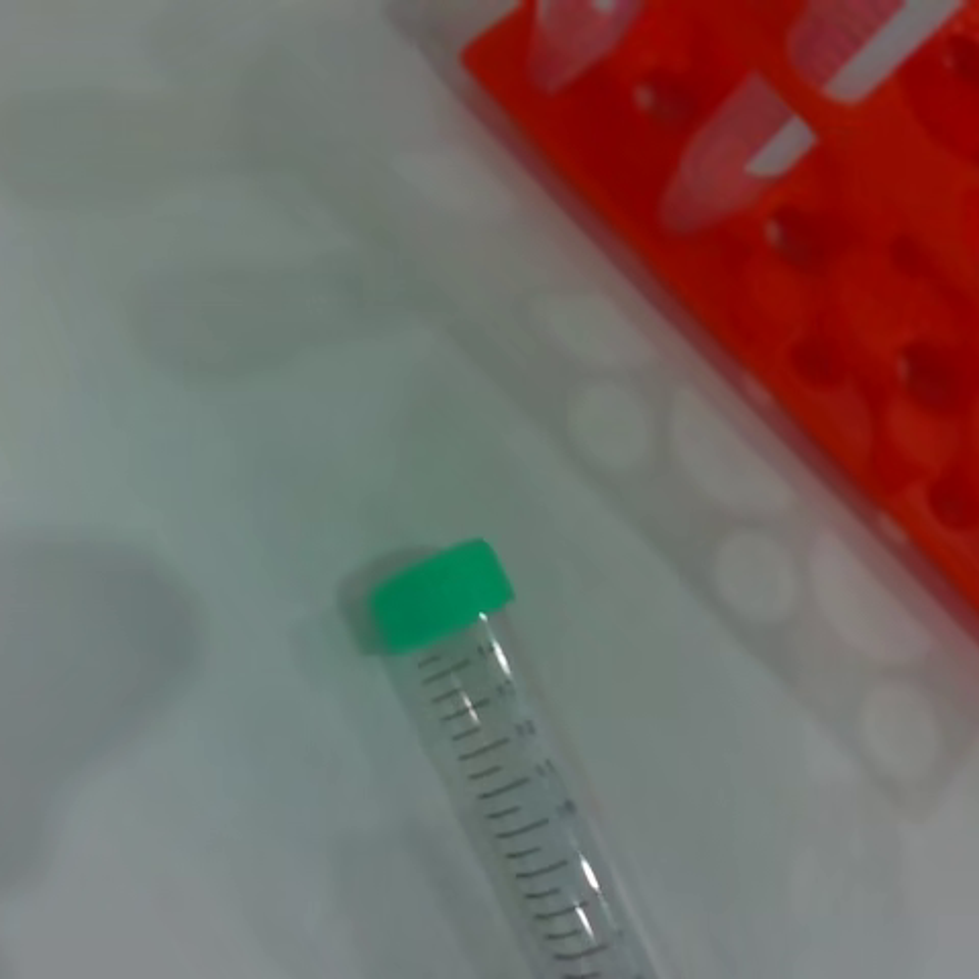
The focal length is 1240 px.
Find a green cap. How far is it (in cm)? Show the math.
Pixel: (437, 596)
Opposite edges: (377, 627), (501, 565)
Apparent span = √((501 − 377)² + (627 − 565)²) = 139 px
Actual span ≈ 2.0 cm
Depth = focal length × actual span ÷ apparent span = 1240 × 2.0 ÷ 139 = 17.8 cm
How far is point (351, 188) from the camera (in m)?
0.208
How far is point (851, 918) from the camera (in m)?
0.198
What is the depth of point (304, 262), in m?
0.201
